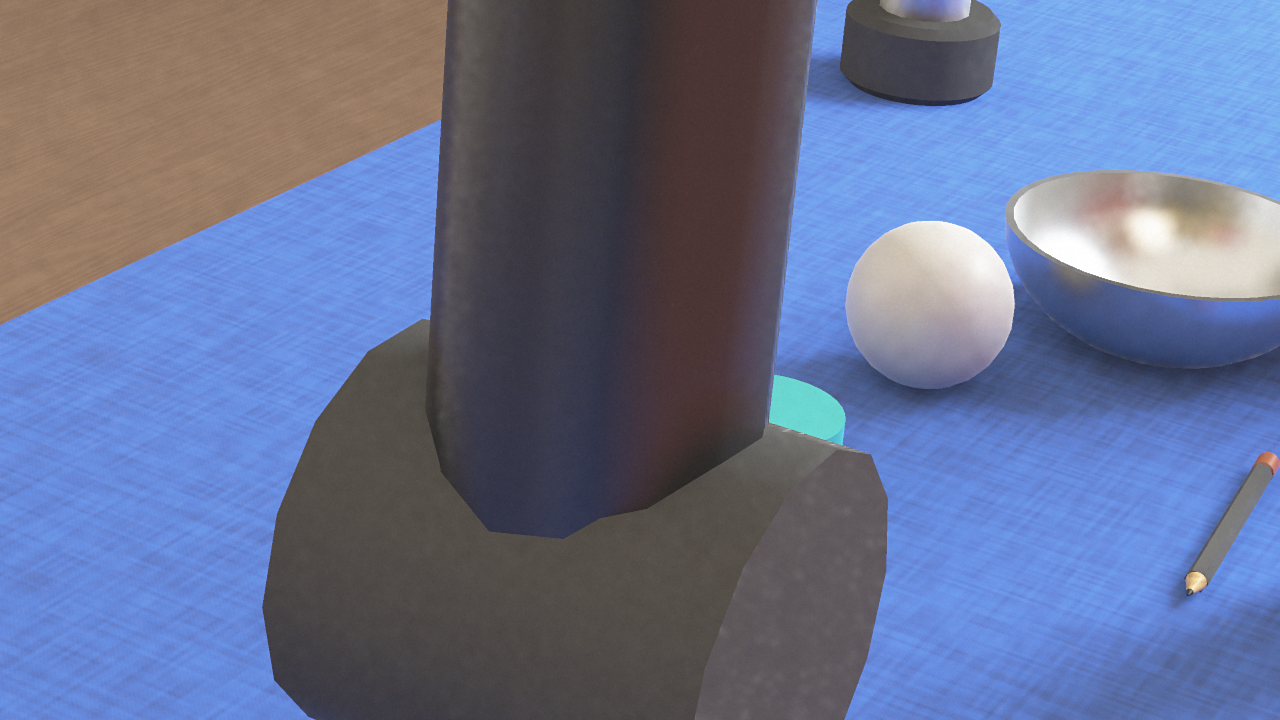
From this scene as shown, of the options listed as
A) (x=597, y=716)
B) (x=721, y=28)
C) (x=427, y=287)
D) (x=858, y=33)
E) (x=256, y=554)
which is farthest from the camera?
(x=858, y=33)

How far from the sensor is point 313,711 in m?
0.568

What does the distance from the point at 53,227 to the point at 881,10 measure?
158.9cm

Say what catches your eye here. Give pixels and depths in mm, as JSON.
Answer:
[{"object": "ball", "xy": [930, 304], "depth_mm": 880}]

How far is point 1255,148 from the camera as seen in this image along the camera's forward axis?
45.71 inches

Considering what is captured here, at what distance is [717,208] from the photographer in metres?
0.496

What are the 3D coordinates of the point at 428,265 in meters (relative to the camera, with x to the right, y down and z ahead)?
(-0.077, -0.034, 0.977)

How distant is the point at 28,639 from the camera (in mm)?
727

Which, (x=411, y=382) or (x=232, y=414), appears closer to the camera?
(x=411, y=382)

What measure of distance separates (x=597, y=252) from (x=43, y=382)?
1.369 feet

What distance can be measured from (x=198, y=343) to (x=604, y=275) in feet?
1.413

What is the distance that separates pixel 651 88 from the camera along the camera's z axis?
1.577ft

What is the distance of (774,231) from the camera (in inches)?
20.12

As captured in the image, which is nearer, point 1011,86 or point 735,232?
point 735,232

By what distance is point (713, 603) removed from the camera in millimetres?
504

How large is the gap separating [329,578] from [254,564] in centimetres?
24.0

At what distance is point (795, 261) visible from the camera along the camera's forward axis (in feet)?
3.304

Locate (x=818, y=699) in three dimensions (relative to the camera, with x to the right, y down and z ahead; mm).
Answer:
(37, 71, 562)
